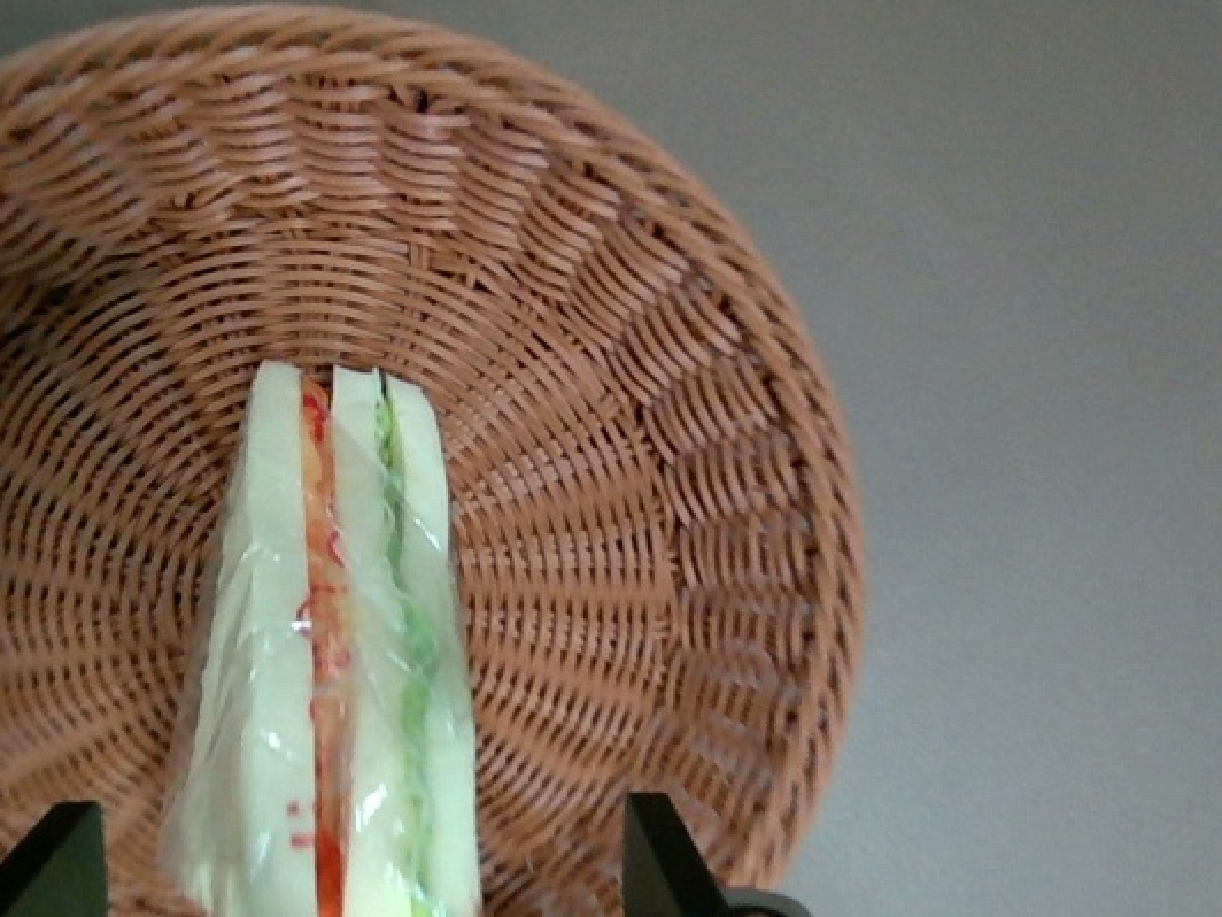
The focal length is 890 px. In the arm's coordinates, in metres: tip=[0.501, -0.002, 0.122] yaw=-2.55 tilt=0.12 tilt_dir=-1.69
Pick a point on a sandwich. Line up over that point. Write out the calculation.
Sandwich: pixel (341, 688)
Where the gripper would land: (425, 702)
Gap right in the image ≈ -0.020 m
Gap up in the image ≈ 0.006 m
Image right, in the arm's axes = (cos(yaw), sin(yaw)) = (cos(-2.55), sin(-2.55)) = (-0.830, -0.558)
Image up, in the arm's axes = (-sin(yaw), cos(yaw)) = (0.558, -0.830)
Move = gap right × image right + gap up × image up = -0.020 × (-0.830, -0.558) + 0.006 × (0.558, -0.830) = (0.020, 0.006) m
Goal = tip + move = (0.501, -0.002) + (0.020, 0.006) = (0.521, 0.004) m
Distance to move = √(0.020² + 0.006²) = 0.021 m
Already lined up (within 0.02 m)? 0.021 ≥ 0.02, so no
